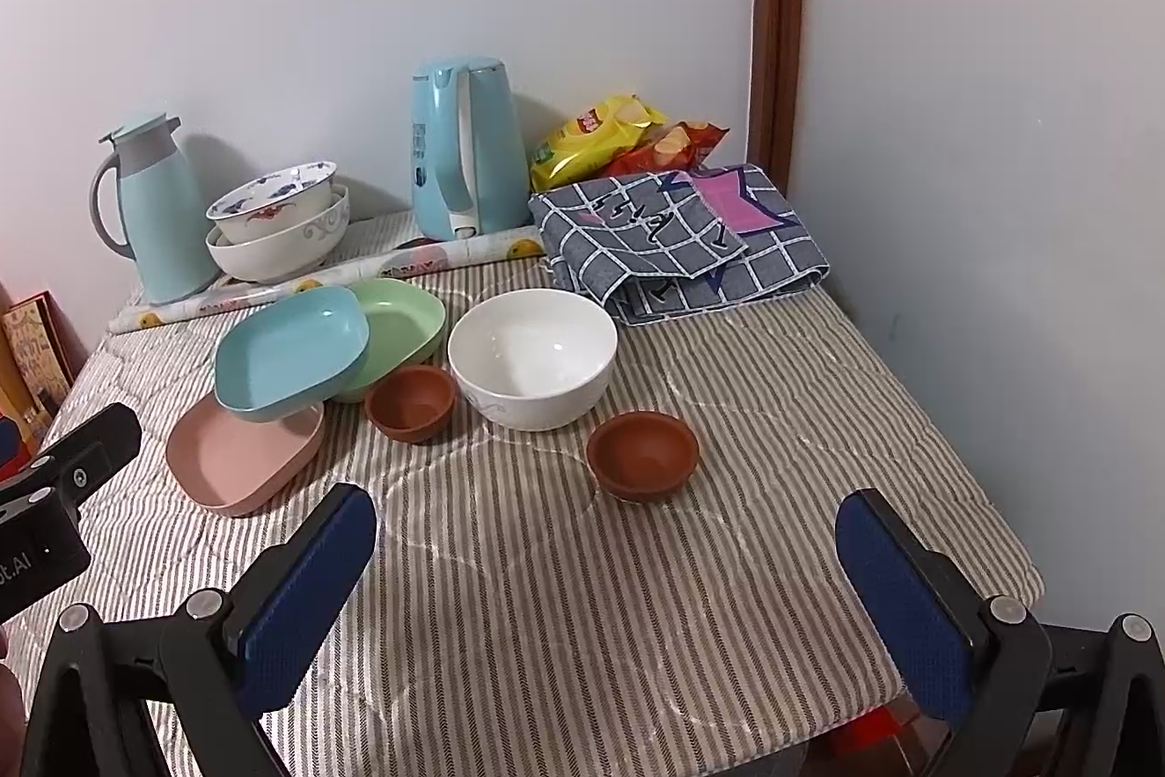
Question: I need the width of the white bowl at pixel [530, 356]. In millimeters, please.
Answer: approx. 119mm

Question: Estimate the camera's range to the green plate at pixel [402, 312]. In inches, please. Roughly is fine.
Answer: approx. 20in

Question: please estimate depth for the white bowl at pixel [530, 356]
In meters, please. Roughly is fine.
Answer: approx. 0.43m

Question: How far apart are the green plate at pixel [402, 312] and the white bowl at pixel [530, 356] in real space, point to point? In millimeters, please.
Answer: approx. 165mm

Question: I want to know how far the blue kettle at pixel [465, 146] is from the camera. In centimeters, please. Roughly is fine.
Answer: approx. 53cm

